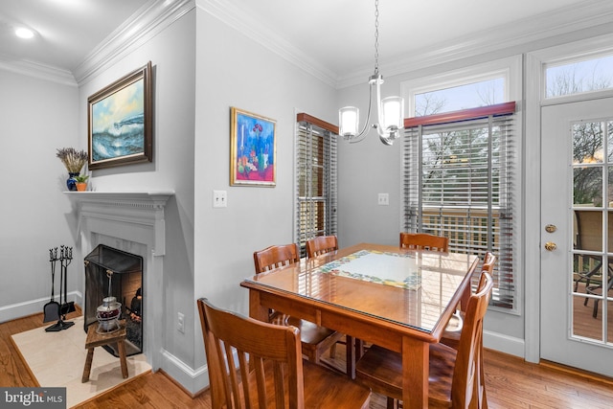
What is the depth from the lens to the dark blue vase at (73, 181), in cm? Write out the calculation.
Opposite edges: (73, 172), (70, 191)
Real span parallel to the image plane: about 19.3 cm
Span in the image = sqrt((73 - 70)^2 + (191 - 172)^2) = 19 px
Focal length: about 280 px
Distance = focal length * real span / span in the image = 280 * 19.3 / 19 = 284.4 cm
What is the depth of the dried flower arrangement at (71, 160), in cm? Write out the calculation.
Opposite edges: (56, 155), (87, 155)
Real span parallel to the image plane: about 32.6 cm
Span in the image = 87 - 56 = 31 px
Distance = focal length * real span / span in the image = 280 * 32.6 / 31 = 294.5 cm
